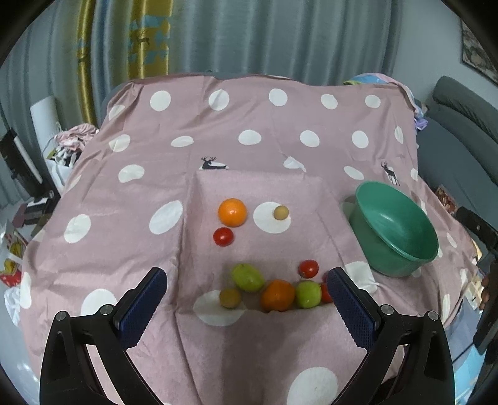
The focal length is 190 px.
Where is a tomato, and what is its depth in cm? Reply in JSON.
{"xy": [223, 236], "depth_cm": 28.1}
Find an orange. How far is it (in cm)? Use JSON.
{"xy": [232, 211], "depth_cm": 30.1}
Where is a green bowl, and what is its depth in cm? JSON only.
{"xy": [396, 236], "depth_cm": 32.8}
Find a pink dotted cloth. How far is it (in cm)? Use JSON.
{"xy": [179, 145], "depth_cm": 50.2}
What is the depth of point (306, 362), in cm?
16.7
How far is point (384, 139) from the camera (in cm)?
53.5
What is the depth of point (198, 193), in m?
0.34
